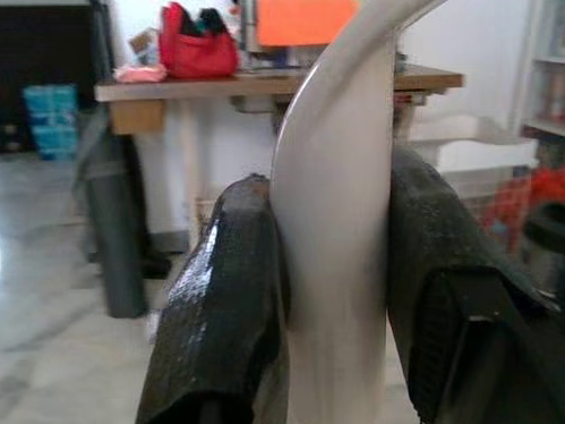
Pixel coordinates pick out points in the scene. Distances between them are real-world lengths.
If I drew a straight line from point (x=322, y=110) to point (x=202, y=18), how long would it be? approx 113.8 centimeters
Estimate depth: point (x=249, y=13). About 111.6 centimeters.
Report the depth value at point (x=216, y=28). Estimated at 109.5 centimeters.
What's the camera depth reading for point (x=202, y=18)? The depth is 109.3 centimeters.
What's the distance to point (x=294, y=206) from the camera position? I'd estimate 7.6 centimeters.
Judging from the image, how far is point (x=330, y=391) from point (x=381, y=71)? About 6.2 centimeters apart.
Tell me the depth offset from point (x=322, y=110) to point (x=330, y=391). Point (x=330, y=391) is farther by 2.4 centimeters.
